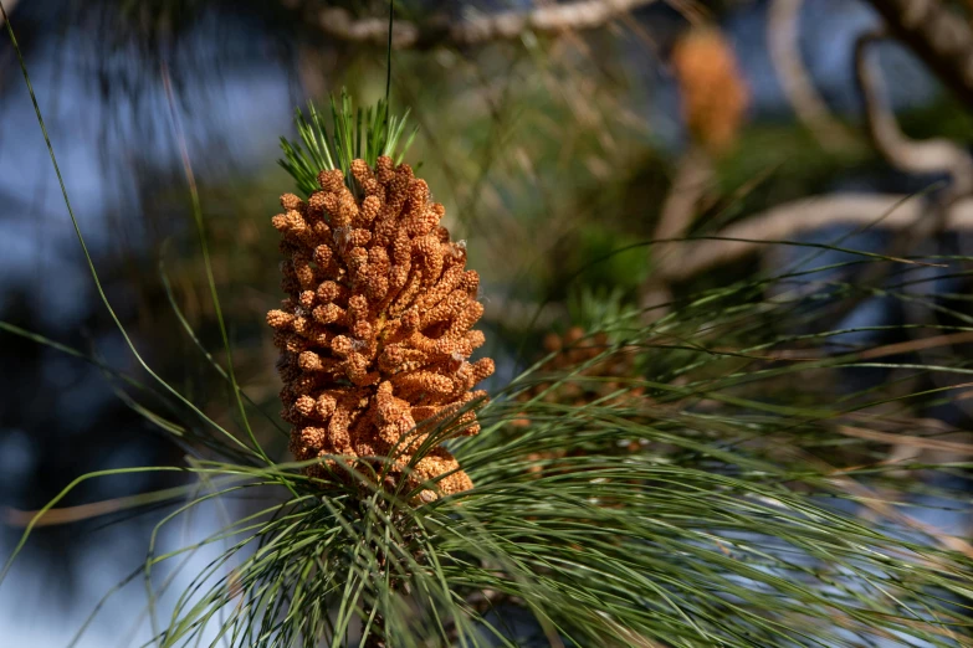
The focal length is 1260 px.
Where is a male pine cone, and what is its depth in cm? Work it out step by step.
Position in the image: (377, 325)
Endpoints: (357, 162), (394, 482)
Apparent span = sqrt((394 - 357)**2 + (482 - 162)**2) = 322 px
Physical span ~ 8.5 cm
Distance from the camera = focal length * physical span / apparent span = 1260 * 8.5 / 322 = 33.3 cm
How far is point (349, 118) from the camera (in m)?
0.342
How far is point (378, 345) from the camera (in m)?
0.333
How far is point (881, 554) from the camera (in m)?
0.318
